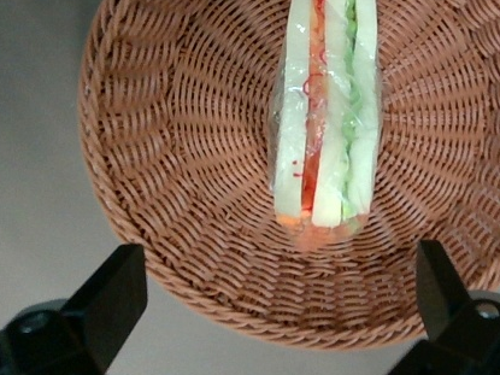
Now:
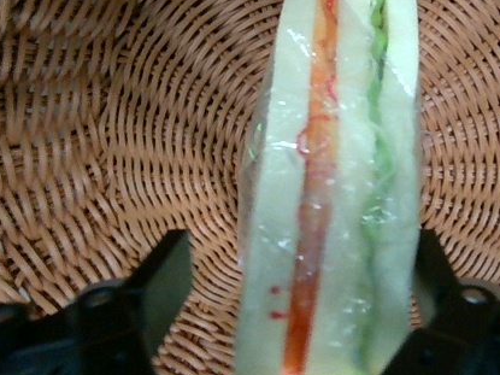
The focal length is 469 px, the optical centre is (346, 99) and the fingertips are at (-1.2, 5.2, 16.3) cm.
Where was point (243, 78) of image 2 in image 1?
[265, 61]
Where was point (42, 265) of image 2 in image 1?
[137, 196]
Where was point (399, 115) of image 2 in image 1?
[365, 69]
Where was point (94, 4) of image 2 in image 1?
[165, 16]
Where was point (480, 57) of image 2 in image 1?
[425, 36]
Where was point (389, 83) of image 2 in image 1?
[358, 51]
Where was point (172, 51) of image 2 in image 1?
[216, 46]
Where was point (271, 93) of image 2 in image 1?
[286, 61]
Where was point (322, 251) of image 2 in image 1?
[320, 143]
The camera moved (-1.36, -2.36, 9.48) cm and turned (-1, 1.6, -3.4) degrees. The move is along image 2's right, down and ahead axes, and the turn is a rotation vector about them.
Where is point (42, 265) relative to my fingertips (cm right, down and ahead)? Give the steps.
Same point in image 1: (137, 196)
Lens distortion: small
With the camera's turn undone = (137, 196) rotated by (1, -1.6, 3.4) degrees = (117, 176)
Parallax in y = 176 - 265 = -89 px
Pixels from centre = 176 - 99 = 77 px
Depth = (focal length * move down - pixels from centre * move ahead) / parallax = (469 * (-2.36) - 77 * 9.48) / (-89) = (-1106.84 - 729.96) / (-89) = -1836.8 / (-89) = 20.6 cm
Right of the camera ~ -13.5 cm
Down from the camera ~ 7.4 cm
Offset = (right, down, depth) - fingertips = (-13.5, 7.4, 20.6) - (-1.2, 5.2, 16.3) = (-12.3, 2.2, 4.3) cm
If I closed now, would that point be between the fingertips? no
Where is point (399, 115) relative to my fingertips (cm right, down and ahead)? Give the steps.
Same point in image 1: (365, 69)
Lens distortion: small
With the camera's turn undone = (365, 69) rotated by (1, -1.6, 3.4) degrees = (354, 62)
Parallax in y = 62 - 115 = -53 px
Pixels from centre = 62 - 99 = -37 px
Depth = (focal length * move down - pixels from centre * move ahead) / parallax = (469 * (-2.36) - (-37) * 9.48) / (-53) = (-1106.84 - (-350.76)) / (-53) = -756.08 / (-53) = 14.3 cm
Right of the camera = (x - centre x) * depth / focal length = (399 - 346) * 14.3 / 469 = 1.6 cm
Down from the camera = (y - centre y) * depth / focal length = (115 - 99) * 14.3 / 469 = 0.5 cm
Offset = (right, down, depth) - fingertips = (1.6, 0.5, 14.3) - (-1.2, 5.2, 16.3) = (2.8, -4.7, -2.0) cm
If I closed now, would that point be between the fingertips? no
